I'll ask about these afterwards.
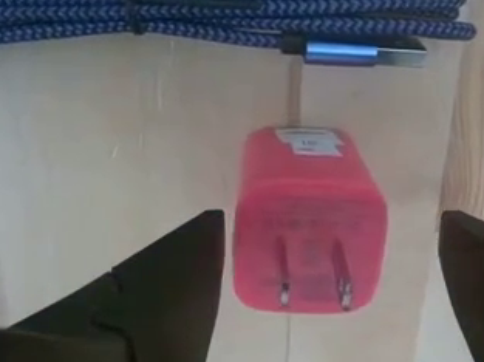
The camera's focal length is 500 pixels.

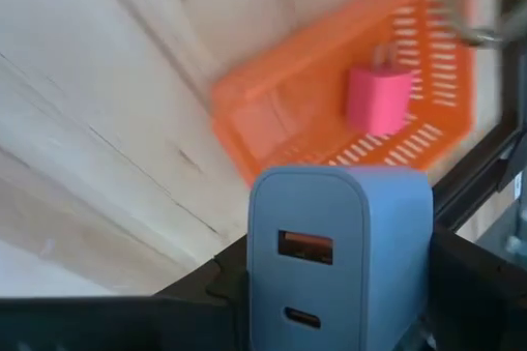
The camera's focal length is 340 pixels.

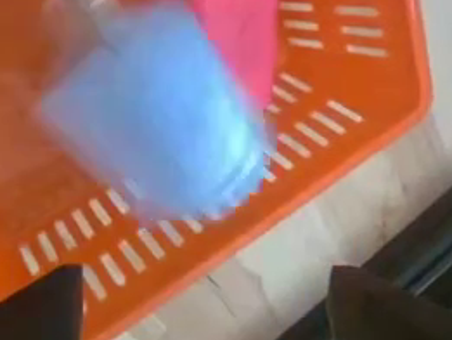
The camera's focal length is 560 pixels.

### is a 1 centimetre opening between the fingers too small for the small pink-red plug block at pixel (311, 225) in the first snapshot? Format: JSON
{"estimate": true}

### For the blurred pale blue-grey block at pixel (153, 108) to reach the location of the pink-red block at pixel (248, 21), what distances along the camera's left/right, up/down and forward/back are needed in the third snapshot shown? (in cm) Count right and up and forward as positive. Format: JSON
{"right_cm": 2.8, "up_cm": 2.7, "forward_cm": 0.7}

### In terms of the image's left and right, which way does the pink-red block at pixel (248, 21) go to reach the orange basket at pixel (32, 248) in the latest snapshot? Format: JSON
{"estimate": "left"}

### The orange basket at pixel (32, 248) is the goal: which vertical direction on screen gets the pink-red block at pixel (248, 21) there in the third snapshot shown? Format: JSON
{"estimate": "down"}

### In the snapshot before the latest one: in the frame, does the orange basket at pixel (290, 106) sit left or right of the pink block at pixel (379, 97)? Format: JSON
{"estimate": "left"}

